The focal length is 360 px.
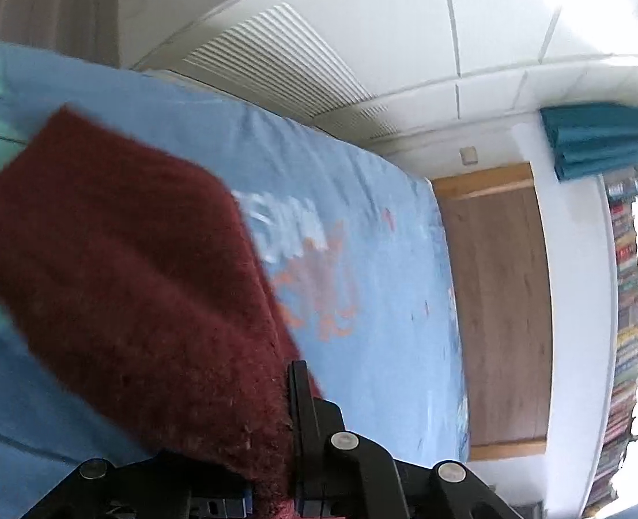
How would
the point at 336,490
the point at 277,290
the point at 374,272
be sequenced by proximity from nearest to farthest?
the point at 336,490 < the point at 277,290 < the point at 374,272

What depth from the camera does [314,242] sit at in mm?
343

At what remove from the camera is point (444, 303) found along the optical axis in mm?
1112

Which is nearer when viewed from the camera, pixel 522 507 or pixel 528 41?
pixel 528 41

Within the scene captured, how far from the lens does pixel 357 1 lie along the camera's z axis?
20.00 inches

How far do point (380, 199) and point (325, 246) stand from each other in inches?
10.31

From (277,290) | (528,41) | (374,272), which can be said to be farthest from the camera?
(528,41)

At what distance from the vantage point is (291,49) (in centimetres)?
65.7

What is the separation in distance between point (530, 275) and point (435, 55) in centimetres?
124.3

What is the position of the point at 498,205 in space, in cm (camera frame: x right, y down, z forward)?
(90.0, -27.5, 159.1)

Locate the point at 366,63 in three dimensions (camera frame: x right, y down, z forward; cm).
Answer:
(13.1, -48.4, 78.0)

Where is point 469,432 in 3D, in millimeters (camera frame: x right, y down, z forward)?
(892, 958, 1721)

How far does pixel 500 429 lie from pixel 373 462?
209.7cm

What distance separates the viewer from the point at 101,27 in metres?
0.667

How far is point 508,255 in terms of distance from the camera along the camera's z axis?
159.6cm

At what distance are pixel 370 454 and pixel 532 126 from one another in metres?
1.950

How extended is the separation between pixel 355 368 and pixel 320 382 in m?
0.082

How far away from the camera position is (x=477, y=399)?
1702 millimetres

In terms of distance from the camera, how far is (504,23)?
57.4 cm

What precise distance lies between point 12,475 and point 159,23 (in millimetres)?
793

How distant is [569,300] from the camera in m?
1.502
